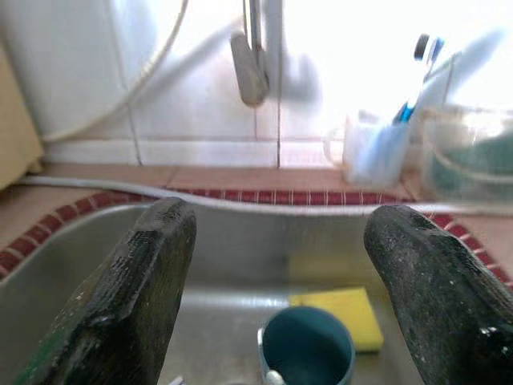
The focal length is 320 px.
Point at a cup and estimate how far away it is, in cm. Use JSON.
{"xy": [306, 348], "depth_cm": 30.6}
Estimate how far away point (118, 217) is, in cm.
36.5
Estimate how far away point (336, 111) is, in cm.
39.1
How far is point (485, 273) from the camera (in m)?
0.06
